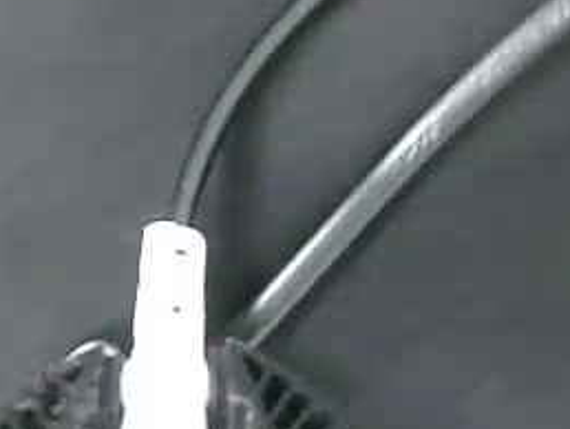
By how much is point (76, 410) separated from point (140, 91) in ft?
0.136

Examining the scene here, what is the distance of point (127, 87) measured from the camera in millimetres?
129

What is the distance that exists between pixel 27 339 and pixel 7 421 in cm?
2.6

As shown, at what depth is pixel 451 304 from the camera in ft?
0.443

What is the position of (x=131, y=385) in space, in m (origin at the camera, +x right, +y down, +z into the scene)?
(-0.019, 0.021, 0.121)

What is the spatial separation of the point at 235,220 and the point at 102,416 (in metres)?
0.032

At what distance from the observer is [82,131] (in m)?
0.129

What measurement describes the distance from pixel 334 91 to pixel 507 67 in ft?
0.072

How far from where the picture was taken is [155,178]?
131 millimetres

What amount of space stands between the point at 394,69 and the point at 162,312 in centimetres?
4.3

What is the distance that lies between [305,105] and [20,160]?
1.49 inches

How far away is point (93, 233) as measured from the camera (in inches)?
5.18

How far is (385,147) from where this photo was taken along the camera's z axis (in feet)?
0.430

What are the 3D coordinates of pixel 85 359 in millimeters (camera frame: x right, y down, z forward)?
(-25, 18, 124)

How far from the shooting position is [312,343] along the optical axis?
0.135 m

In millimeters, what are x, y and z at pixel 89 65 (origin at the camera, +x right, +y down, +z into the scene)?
(-25, -19, 128)

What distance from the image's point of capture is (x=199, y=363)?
12.4cm

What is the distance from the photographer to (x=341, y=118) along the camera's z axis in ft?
0.427
